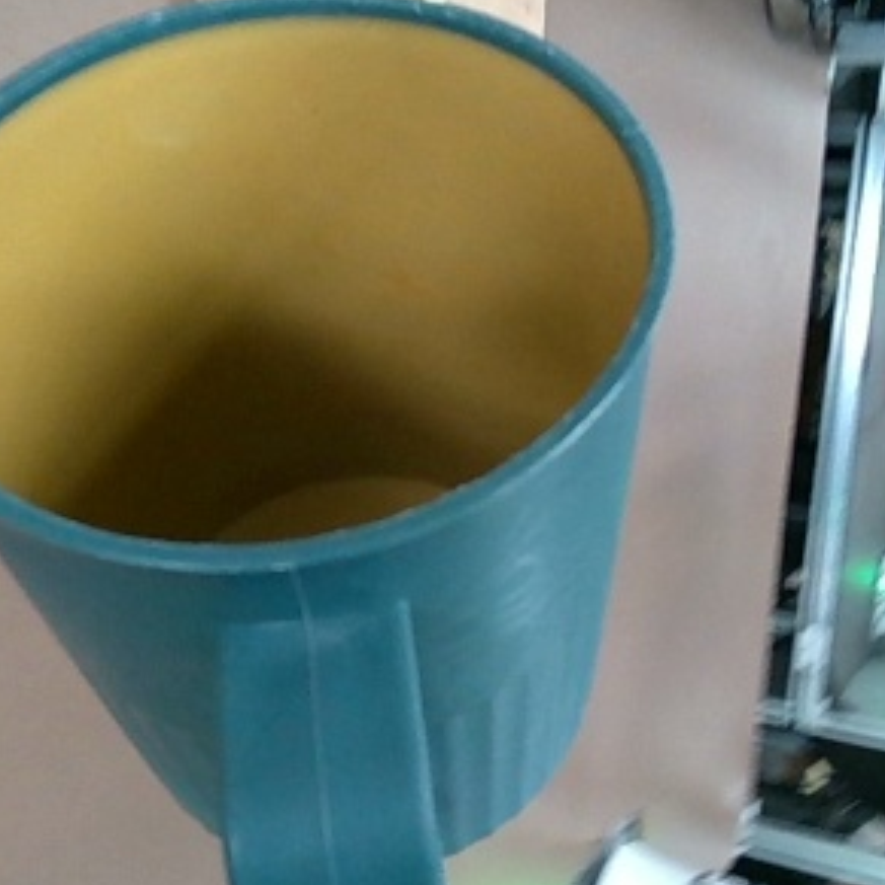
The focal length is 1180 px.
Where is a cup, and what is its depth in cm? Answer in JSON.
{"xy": [263, 305], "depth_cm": 15.8}
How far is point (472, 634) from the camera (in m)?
0.112
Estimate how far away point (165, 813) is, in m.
0.562
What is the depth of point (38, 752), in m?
0.483
